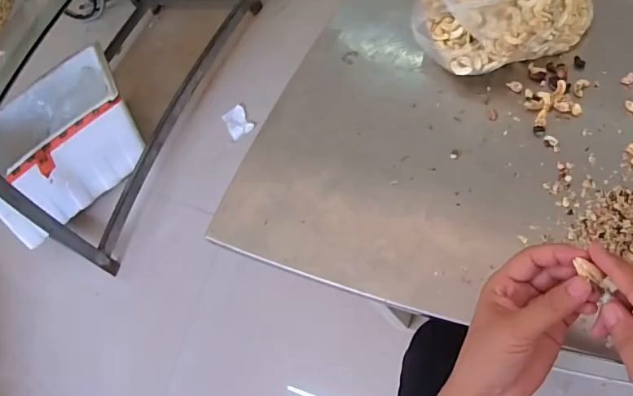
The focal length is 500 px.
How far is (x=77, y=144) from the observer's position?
4.679ft

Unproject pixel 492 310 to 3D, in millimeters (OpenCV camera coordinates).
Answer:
(121, 81, 333)

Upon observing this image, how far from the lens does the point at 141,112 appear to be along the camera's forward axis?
1.730m

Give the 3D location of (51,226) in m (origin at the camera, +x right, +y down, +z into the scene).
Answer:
(-0.869, 0.093, 1.434)

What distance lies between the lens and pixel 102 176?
1559mm

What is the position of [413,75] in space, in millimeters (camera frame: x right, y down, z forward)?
(109, -143, 567)

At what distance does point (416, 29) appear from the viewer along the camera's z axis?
554 millimetres

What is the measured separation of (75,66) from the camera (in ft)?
4.895

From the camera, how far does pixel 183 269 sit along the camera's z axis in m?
1.340

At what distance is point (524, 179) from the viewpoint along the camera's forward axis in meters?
0.452

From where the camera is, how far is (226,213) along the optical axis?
564 mm

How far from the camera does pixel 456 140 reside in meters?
0.501
